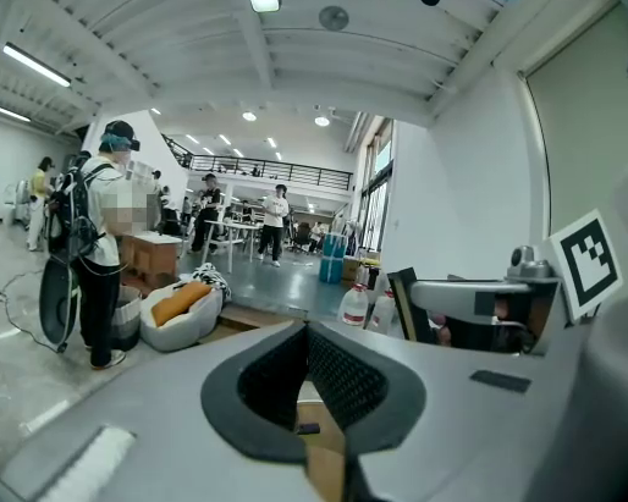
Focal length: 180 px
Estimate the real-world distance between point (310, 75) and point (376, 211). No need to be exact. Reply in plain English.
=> The direct distance between point (310, 75) and point (376, 211) works out to 352 cm.
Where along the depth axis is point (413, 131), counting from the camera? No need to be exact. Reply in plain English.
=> The camera sees point (413, 131) at a depth of 219 cm.
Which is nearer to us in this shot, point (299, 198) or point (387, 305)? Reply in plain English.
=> From the camera's viewpoint, the closer of point (299, 198) and point (387, 305) is point (387, 305).
